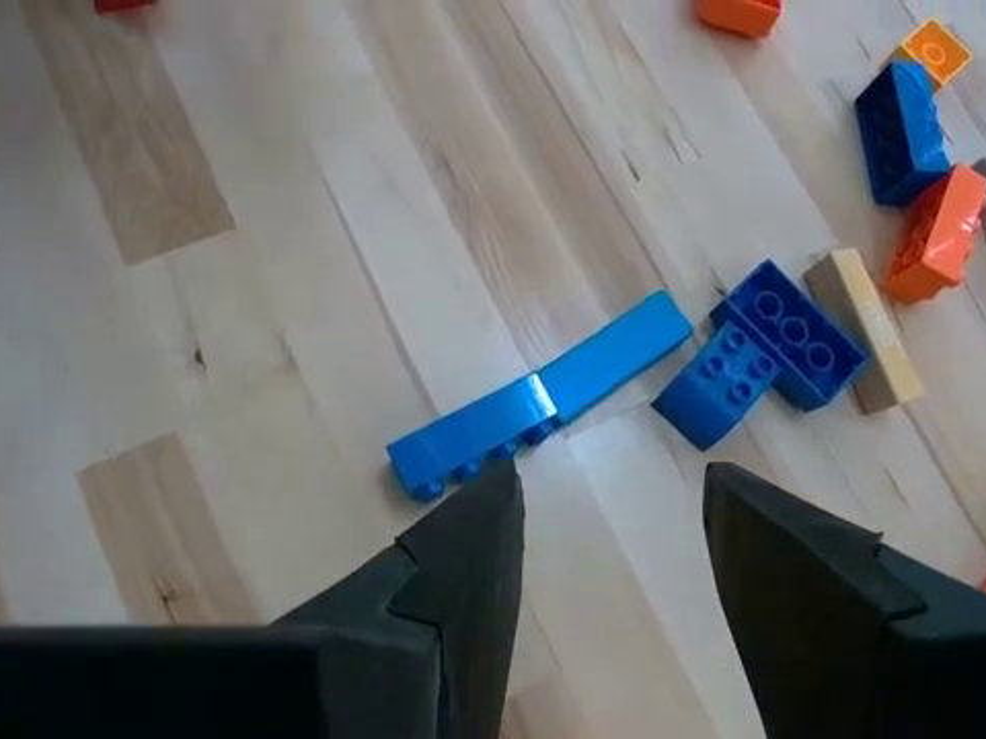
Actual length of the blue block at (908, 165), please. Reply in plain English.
Lengthwise, the blue block at (908, 165) comes in at around 6.9 centimetres.
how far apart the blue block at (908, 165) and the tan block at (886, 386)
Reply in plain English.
The segment joining the blue block at (908, 165) and the tan block at (886, 386) has a length of 11.5 centimetres.
